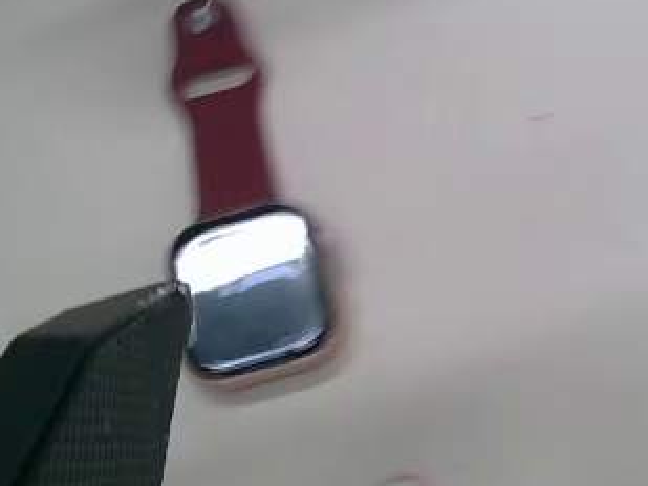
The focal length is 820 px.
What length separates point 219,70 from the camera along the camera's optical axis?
23.3 cm

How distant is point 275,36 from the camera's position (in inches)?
9.40

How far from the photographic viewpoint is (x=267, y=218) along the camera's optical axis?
195mm

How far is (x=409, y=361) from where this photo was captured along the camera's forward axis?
0.172 metres

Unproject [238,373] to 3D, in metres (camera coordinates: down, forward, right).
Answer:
(0.027, 0.174, -0.018)

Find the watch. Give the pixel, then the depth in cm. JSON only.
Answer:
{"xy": [250, 292], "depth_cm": 18.3}

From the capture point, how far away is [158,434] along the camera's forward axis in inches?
3.59

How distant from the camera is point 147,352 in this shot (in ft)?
0.293

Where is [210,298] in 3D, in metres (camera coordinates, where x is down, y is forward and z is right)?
(0.012, 0.184, -0.025)

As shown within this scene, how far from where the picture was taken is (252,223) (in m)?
0.195

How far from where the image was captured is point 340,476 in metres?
0.158
